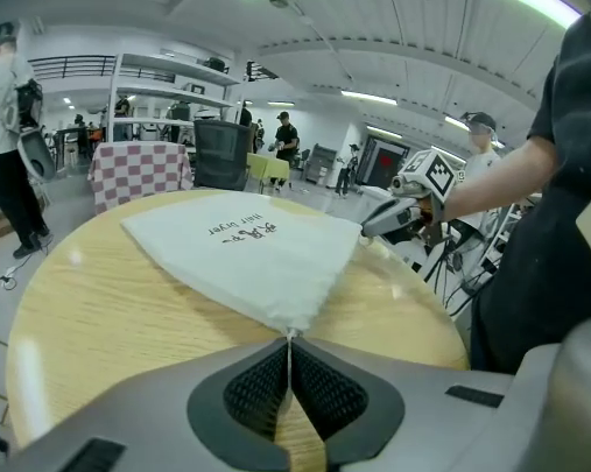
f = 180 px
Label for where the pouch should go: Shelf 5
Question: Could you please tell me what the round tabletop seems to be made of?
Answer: Light-coloured wood

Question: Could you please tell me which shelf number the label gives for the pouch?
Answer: The label says the pouch should go on shelf 5.

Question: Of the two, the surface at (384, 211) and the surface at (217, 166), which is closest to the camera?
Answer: surface at (384, 211)

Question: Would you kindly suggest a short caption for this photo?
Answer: Gripper holding a white pouch in a workshop

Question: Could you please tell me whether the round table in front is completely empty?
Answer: No, it isn't.

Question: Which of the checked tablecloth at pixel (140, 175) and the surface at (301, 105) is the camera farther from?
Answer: surface at (301, 105)

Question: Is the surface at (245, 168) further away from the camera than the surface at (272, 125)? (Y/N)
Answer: N

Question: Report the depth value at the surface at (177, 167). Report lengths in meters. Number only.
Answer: 1.12

